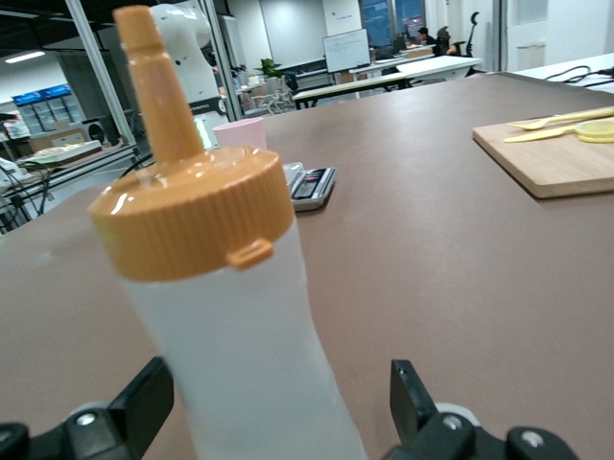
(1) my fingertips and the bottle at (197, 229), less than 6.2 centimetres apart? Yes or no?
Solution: No
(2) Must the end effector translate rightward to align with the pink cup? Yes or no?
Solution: No
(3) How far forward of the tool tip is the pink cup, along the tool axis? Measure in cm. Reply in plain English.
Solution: 37.3 centimetres from the fingertips.
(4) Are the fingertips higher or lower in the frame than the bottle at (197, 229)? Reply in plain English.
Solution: In the frame, the fingertips appear lower than the bottle at (197, 229).
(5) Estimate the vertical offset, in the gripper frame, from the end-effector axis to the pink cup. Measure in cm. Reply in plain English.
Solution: Around 15.7 centimetres up, I think.
